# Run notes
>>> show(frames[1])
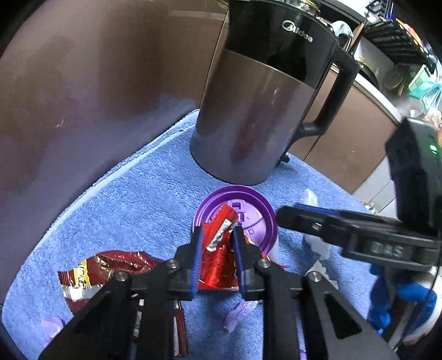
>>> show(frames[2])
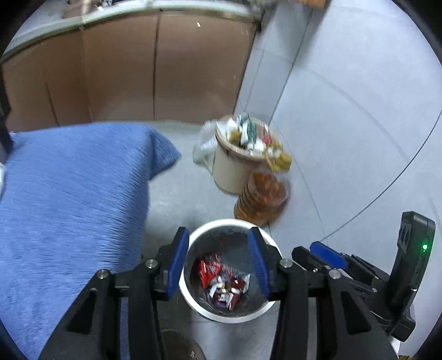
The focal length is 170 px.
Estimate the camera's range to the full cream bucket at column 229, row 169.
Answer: 67.4 centimeters
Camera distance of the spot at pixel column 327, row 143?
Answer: 39.9 centimeters
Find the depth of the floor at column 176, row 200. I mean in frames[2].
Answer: 72.2 centimeters
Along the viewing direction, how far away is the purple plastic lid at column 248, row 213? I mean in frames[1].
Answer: 17.3 centimeters
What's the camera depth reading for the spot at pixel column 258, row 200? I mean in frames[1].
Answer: 17.4 centimeters
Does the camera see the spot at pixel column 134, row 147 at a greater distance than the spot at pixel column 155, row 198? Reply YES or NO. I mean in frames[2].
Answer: NO
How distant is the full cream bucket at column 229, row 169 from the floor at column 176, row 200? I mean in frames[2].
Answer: 26.5 centimeters
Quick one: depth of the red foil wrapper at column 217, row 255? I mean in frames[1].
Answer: 11.2 centimeters
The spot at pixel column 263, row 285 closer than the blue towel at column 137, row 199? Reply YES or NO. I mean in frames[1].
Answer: YES
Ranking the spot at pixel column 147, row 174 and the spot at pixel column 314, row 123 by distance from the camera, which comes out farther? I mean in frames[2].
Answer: the spot at pixel column 314, row 123
